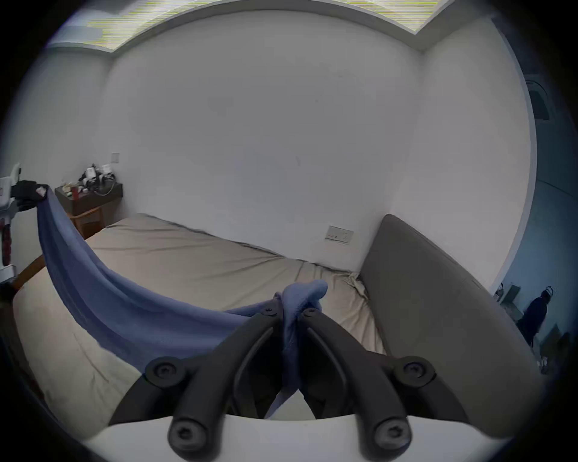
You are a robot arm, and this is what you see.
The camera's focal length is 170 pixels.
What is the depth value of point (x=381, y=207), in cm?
I'd say 102.3 cm.
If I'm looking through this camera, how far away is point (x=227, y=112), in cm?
Its depth is about 87.4 cm.
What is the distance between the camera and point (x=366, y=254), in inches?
45.9 in from the camera.
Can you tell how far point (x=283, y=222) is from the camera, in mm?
About 1127 mm from the camera.
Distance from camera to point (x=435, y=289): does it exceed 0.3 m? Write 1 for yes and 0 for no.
1
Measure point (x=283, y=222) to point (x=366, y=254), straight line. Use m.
0.649 m or so.
